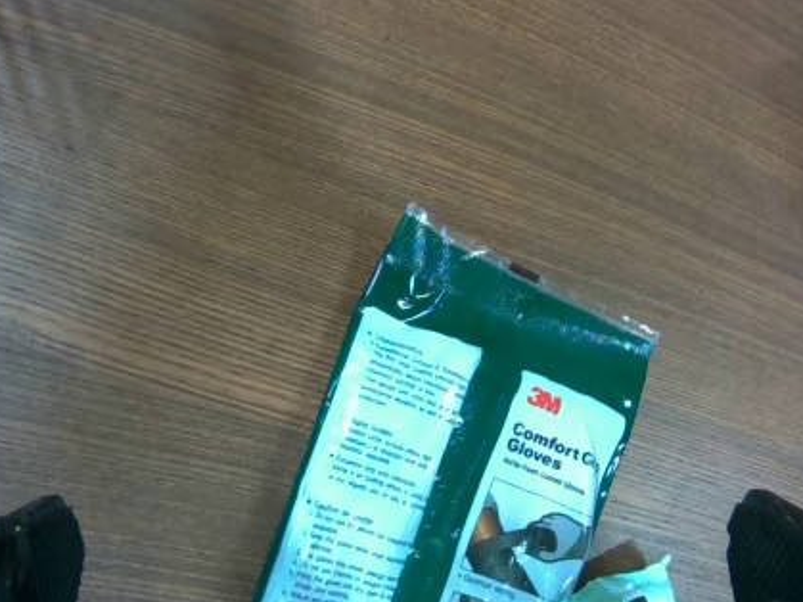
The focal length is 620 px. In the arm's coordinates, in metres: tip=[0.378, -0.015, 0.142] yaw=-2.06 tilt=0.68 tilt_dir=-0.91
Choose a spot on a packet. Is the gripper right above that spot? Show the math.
Packet: at (470, 436)
Where the gripper would land: (275, 455)
Offset right in the picture ~ 0.076 m
Offset up in the picture ~ 0.008 m
Picture right, in the arm's axes = (cos(yaw), sin(yaw)) = (cos(-2.06), sin(-2.06)) = (-0.470, -0.883)
Picture up, in the arm's axes = (-sin(yaw), cos(yaw)) = (0.883, -0.470)
Move = offset right * picture right + offset up * picture up = 0.076 * (-0.470, -0.883) + 0.008 * (0.883, -0.470) = (-0.029, -0.071) m
Goal = tip + move = (0.378, -0.015) + (-0.029, -0.071) = (0.349, -0.086) m
Distance to move = sqrt((-0.029)**2 + (-0.071)**2) = 0.077 m
Lined up (within 0.02 m)? 0.077 >= 0.02, so no
